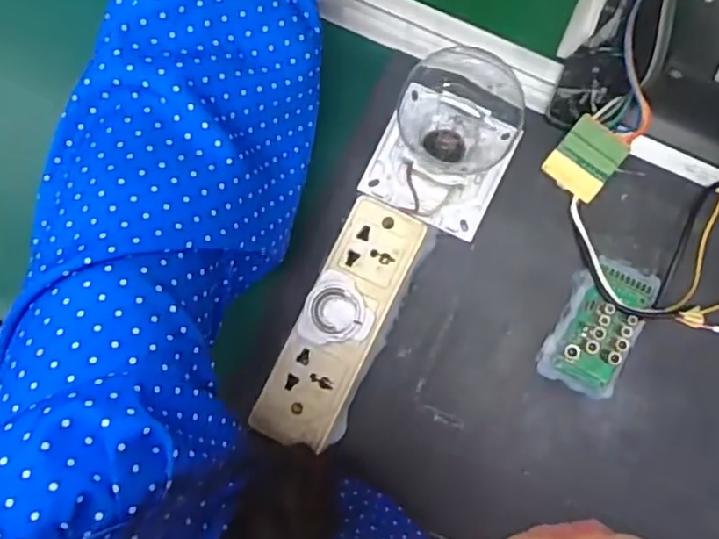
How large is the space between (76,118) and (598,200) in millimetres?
330

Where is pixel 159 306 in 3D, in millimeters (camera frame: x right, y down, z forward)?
(-87, 16, 283)

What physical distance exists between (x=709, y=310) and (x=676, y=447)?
0.096 meters

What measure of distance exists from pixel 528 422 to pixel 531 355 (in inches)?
1.80

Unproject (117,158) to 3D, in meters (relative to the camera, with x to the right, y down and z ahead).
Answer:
(-0.114, -0.052, 0.307)

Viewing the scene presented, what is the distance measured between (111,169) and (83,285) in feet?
0.197

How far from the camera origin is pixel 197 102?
32.1cm

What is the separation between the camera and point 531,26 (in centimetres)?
67.2

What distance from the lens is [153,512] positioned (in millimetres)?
241

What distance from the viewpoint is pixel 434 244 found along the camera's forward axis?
0.452 metres

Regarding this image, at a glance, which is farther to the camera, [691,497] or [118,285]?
[691,497]

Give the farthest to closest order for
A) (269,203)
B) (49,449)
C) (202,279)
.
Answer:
(269,203), (202,279), (49,449)

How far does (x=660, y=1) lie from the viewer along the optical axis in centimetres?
44.3

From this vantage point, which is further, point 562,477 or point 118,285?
point 562,477

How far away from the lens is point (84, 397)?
0.241 meters

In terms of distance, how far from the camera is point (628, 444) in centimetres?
43.7

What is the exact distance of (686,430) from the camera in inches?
17.14

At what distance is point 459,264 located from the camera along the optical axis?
0.452 m

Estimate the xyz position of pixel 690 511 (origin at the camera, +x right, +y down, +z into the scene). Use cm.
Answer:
(22.5, 16.4, 43.4)

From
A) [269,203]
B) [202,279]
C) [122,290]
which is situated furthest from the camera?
[269,203]

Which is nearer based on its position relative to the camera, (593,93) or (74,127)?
(74,127)

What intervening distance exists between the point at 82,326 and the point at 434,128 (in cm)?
24.6

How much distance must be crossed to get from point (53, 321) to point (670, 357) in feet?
1.234
